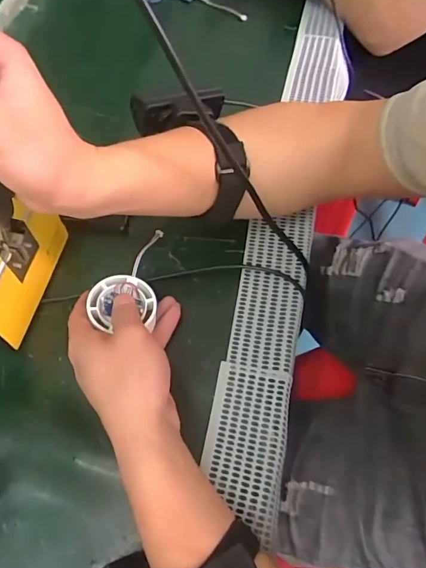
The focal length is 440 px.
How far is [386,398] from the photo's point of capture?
519 millimetres

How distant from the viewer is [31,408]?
1.112ft

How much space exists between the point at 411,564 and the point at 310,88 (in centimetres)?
57.3

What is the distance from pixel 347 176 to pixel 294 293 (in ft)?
0.335

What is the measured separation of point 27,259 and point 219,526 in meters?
0.244

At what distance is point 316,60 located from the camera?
578 millimetres

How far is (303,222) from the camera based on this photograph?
1.276 feet

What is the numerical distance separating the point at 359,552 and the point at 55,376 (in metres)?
0.375

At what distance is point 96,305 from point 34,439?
0.376 ft

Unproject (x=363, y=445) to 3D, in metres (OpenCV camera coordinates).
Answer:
(0.170, 0.183, 0.501)

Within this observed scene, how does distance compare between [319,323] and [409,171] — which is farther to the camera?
[319,323]

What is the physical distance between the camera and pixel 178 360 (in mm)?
360

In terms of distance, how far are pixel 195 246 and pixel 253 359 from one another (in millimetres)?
123

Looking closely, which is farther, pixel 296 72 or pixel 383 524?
pixel 296 72

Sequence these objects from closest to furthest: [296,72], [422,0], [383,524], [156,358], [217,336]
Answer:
1. [156,358]
2. [217,336]
3. [383,524]
4. [422,0]
5. [296,72]

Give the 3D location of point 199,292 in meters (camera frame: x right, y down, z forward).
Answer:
(-0.012, 0.008, 0.390)

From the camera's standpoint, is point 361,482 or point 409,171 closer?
point 409,171

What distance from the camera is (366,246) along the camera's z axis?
2.146 ft

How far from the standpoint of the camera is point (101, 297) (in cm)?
34.8

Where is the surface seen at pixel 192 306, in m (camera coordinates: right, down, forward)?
(-0.019, 0.020, 0.383)

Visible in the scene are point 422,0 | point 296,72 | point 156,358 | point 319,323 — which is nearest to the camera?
point 156,358

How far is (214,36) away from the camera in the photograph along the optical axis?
63.4 cm

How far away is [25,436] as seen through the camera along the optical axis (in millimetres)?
329
